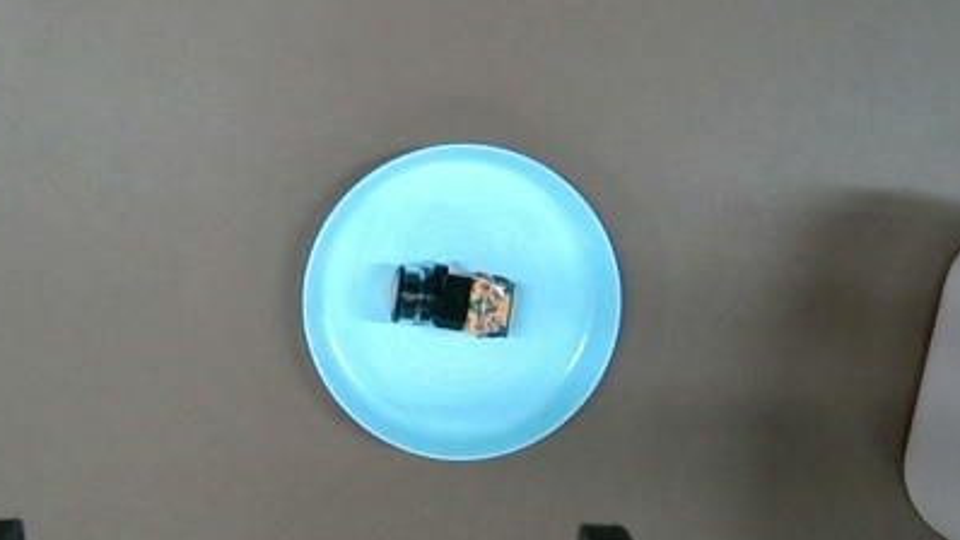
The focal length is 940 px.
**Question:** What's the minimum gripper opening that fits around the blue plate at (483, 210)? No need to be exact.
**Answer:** 186mm

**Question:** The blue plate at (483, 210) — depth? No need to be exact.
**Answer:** 559mm

